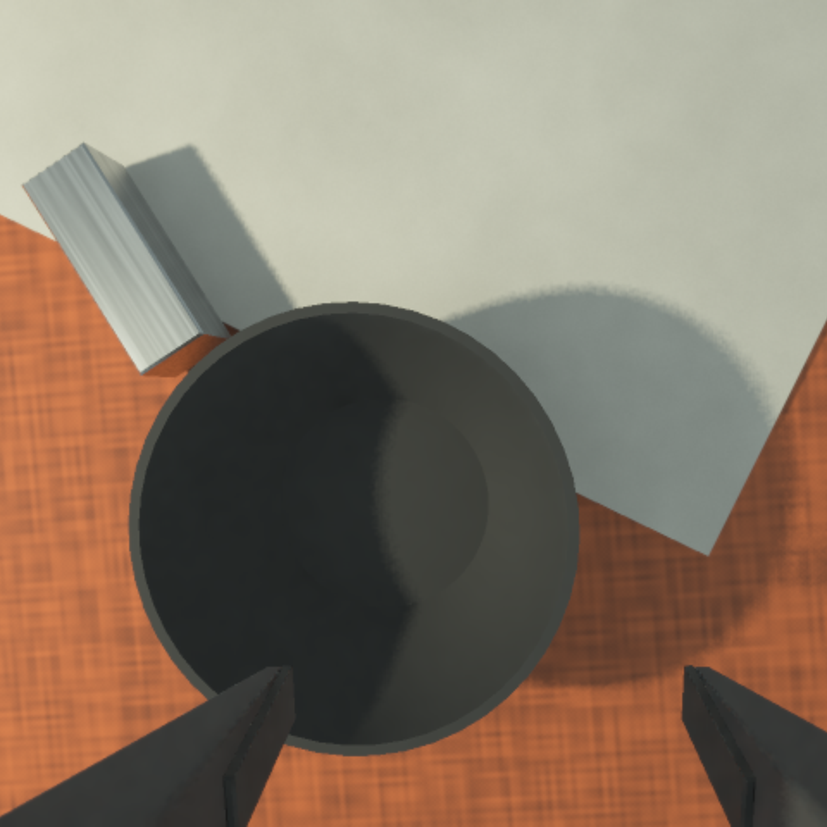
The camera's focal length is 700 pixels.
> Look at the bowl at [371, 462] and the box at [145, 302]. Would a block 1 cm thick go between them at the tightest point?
yes
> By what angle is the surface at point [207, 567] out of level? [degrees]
65
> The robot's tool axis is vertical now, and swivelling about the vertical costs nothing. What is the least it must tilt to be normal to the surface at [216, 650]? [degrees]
78
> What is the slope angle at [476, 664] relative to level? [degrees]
69
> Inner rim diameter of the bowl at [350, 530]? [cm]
11
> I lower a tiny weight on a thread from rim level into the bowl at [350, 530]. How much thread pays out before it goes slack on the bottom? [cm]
5
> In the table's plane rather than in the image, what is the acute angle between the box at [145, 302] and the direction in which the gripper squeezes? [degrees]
58
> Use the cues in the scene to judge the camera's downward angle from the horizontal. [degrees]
82
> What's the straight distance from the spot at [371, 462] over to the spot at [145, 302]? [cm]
8
